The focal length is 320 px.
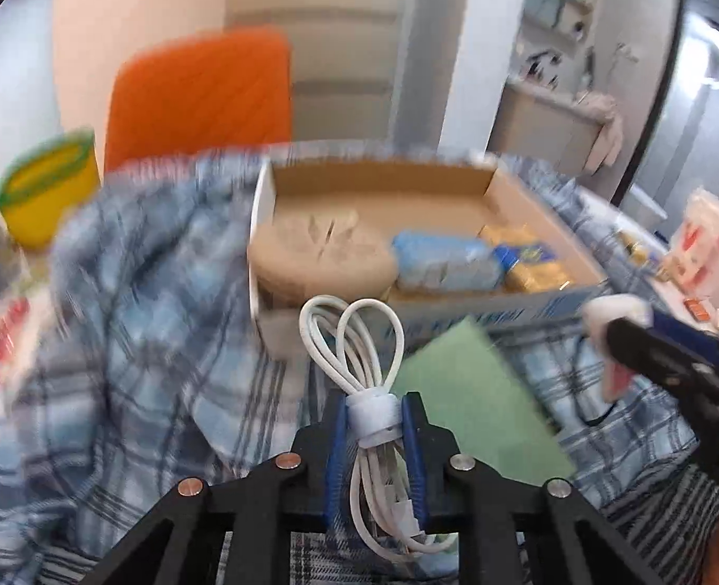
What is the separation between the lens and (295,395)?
16.0 centimetres

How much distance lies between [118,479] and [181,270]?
0.144 m

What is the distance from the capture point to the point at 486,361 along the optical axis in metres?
0.140

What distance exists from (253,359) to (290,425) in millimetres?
46

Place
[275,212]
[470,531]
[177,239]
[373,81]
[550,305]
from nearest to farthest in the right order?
[470,531]
[550,305]
[177,239]
[275,212]
[373,81]

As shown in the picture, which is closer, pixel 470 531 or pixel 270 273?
pixel 470 531

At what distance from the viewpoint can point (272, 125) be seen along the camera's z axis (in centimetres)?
43.0

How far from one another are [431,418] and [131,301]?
0.209 meters

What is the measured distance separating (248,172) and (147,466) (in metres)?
0.291

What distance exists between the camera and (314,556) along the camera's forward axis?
0.338ft

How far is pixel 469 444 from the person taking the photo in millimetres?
126

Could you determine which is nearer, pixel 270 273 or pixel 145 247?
pixel 270 273

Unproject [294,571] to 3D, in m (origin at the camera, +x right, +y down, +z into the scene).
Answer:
(-0.030, 0.118, 0.098)

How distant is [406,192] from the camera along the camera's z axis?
0.314 m

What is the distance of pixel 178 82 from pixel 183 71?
0.020 m

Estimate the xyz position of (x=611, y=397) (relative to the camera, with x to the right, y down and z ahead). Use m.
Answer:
(0.117, 0.046, 0.110)

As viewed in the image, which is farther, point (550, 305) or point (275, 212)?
point (275, 212)

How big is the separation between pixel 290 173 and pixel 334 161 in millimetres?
42

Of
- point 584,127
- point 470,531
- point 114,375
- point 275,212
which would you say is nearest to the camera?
point 470,531

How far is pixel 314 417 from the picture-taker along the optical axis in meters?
0.152

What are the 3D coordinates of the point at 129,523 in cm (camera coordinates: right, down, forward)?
(-11.4, 10.7, 9.5)

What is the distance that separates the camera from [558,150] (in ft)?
4.178

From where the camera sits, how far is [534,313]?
0.634ft
